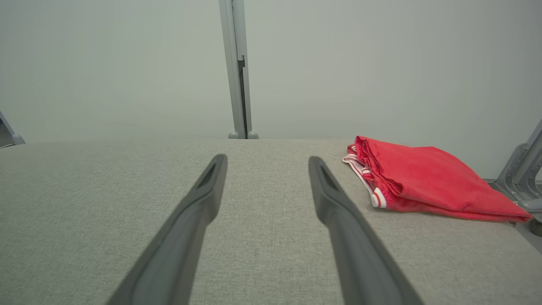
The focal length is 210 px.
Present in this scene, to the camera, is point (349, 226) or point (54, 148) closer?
point (349, 226)

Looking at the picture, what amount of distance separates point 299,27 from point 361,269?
25.29 inches

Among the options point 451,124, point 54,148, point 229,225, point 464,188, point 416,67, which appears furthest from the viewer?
point 451,124

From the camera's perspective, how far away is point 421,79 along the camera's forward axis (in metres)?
0.621

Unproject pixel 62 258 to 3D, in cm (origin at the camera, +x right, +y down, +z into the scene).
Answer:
(-22.8, 12.0, 21.4)

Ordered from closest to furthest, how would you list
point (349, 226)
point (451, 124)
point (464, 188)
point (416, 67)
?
point (349, 226), point (464, 188), point (416, 67), point (451, 124)

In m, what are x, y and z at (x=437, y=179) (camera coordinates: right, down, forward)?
(0.243, 0.043, 0.294)

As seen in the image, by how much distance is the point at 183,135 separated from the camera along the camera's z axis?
77.6 cm

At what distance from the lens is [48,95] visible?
2.390ft

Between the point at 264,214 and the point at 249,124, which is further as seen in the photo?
the point at 249,124

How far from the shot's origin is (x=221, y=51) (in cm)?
62.3

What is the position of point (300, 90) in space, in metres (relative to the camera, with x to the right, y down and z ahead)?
(0.097, -0.191, 0.666)

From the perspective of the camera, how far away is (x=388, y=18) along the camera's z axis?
54.8 cm

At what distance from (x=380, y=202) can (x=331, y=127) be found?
49.6 cm

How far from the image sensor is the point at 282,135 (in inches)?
29.86

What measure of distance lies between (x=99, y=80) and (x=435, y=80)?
1095 mm

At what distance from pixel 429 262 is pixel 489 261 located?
7.1 centimetres

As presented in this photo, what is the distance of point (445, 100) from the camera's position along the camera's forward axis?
647 mm

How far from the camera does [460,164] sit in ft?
1.096

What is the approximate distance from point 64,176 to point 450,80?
0.982 m

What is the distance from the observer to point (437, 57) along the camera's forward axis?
58.7 centimetres

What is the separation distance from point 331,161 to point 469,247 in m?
0.207

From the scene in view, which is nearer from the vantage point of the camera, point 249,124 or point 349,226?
point 349,226
